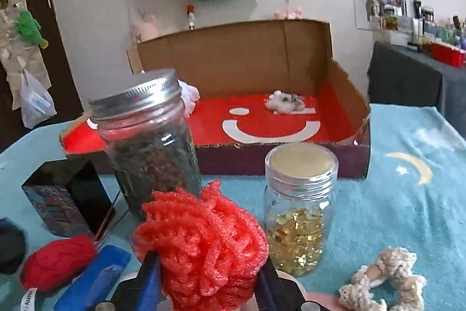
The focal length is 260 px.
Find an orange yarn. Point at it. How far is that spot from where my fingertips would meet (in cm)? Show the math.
Where the fingertips would meet: at (207, 263), depth ~ 12.9 cm
Orange yarn: at (211, 245), depth ~ 9.4 cm
Forward = object depth - fingertip depth = 9.4 - 12.9 = -3.5 cm
Right of the fingertips ~ 0.1 cm
Down from the fingertips ~ -1.7 cm
Distance = sqrt(forward**2 + right**2 + down**2) = sqrt((-3.5)**2 + 0.1**2 + (-1.7)**2) = 3.9 cm
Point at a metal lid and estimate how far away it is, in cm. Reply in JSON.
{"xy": [149, 89], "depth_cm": 12.7}
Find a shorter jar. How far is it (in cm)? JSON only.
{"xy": [300, 172], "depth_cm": 12.5}
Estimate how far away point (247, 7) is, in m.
1.039
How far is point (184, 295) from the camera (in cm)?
9.9
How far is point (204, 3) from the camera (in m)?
1.076
